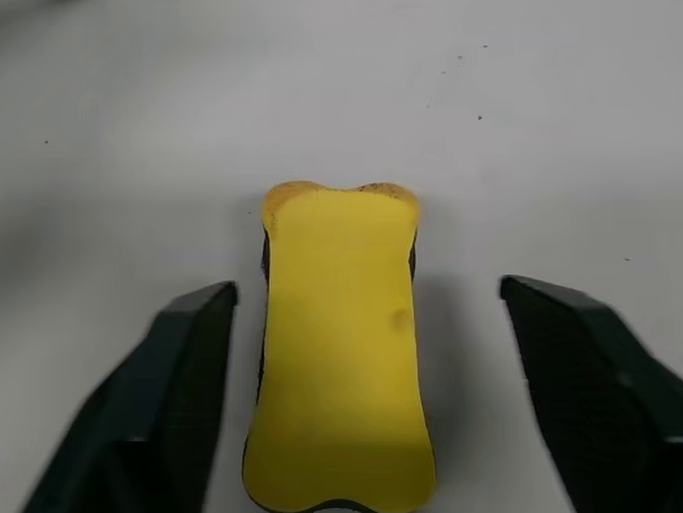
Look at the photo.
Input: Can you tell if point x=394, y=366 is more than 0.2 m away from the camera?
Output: No
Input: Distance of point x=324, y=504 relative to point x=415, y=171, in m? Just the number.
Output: 0.09
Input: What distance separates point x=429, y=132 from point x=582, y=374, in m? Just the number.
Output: 0.09
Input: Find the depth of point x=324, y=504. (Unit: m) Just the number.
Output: 0.09
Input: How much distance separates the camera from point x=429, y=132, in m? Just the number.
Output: 0.15
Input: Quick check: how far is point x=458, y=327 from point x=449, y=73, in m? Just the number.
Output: 0.08
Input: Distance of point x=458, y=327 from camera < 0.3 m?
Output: Yes
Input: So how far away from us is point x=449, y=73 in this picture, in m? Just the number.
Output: 0.16
